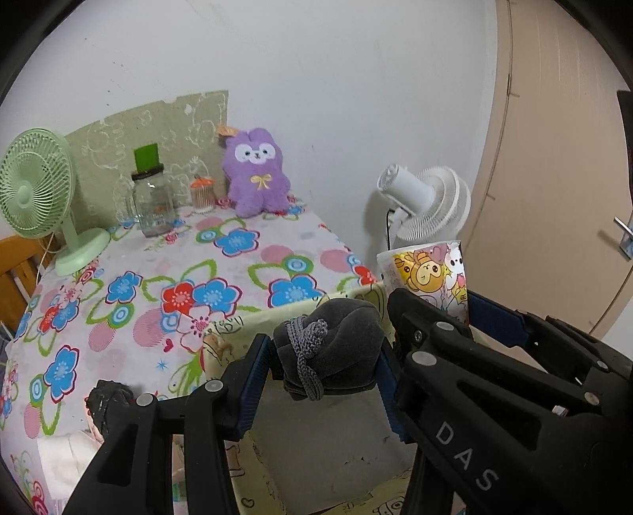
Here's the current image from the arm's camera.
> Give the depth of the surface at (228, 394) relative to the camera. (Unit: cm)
7.2 cm
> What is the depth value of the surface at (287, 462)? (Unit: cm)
15.8 cm
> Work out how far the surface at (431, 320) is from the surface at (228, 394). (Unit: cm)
8.3 cm
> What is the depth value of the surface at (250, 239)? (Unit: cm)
42.2 cm
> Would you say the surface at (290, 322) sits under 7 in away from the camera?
yes
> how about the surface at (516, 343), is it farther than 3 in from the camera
yes
